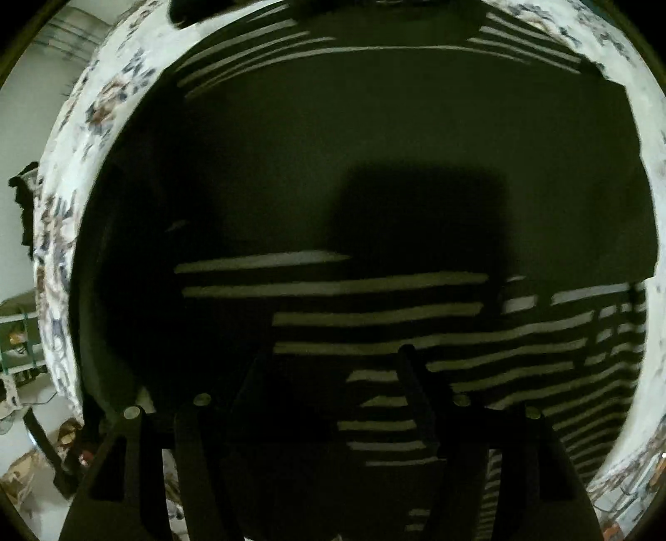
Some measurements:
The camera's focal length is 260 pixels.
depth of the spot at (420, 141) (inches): 4.5
